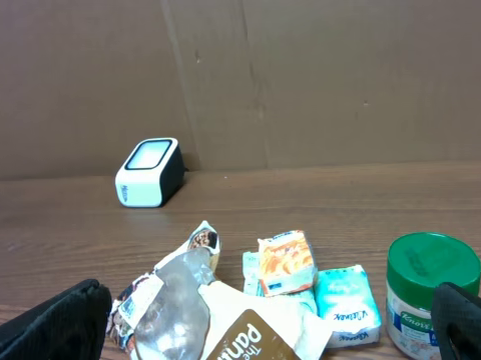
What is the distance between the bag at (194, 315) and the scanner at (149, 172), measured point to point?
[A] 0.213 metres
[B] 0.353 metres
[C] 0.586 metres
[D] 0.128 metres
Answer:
[B] 0.353 metres
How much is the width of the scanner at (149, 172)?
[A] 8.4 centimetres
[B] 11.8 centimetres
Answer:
[B] 11.8 centimetres
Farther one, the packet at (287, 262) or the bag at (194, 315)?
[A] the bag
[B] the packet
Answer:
[B] the packet
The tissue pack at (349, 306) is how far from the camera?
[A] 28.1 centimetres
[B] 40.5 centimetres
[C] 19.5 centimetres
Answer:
[A] 28.1 centimetres
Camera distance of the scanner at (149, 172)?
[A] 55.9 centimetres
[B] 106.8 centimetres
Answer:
[A] 55.9 centimetres
